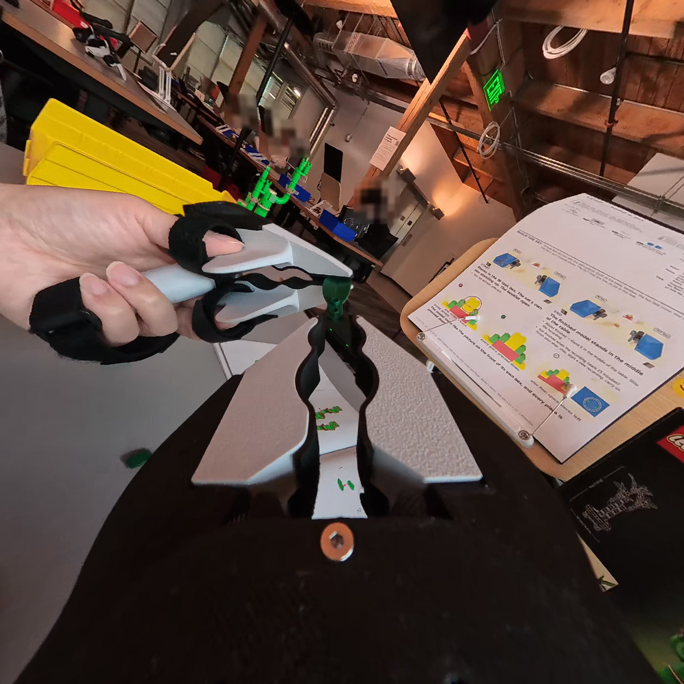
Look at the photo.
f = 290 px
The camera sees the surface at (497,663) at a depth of 4 centimetres.
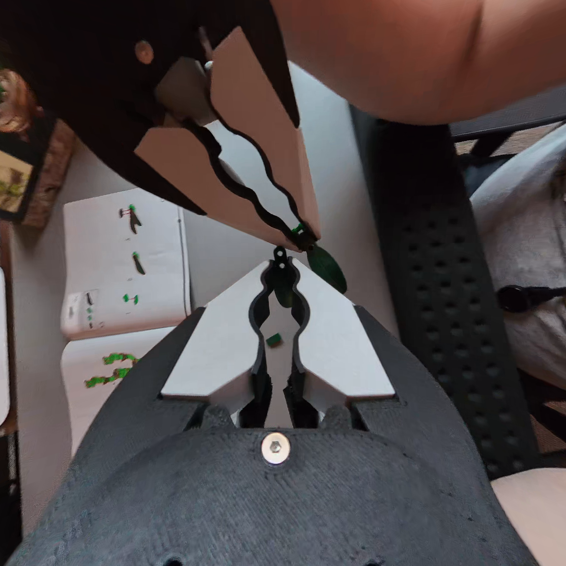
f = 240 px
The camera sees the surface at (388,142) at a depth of 26 centimetres.
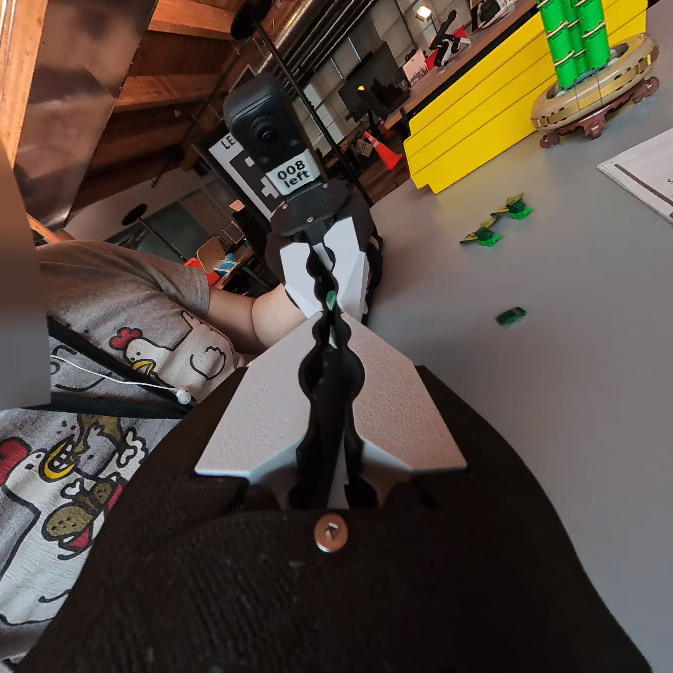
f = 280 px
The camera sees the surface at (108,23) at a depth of 247 centimetres.
